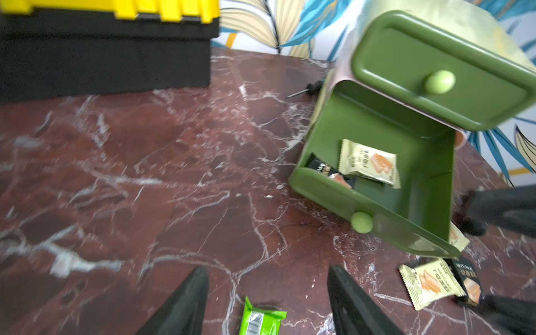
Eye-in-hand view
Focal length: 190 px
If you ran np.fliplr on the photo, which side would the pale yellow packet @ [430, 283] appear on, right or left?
left
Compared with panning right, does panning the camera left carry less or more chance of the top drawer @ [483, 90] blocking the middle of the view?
less
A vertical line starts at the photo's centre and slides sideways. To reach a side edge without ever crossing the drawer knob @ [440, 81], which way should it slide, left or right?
left
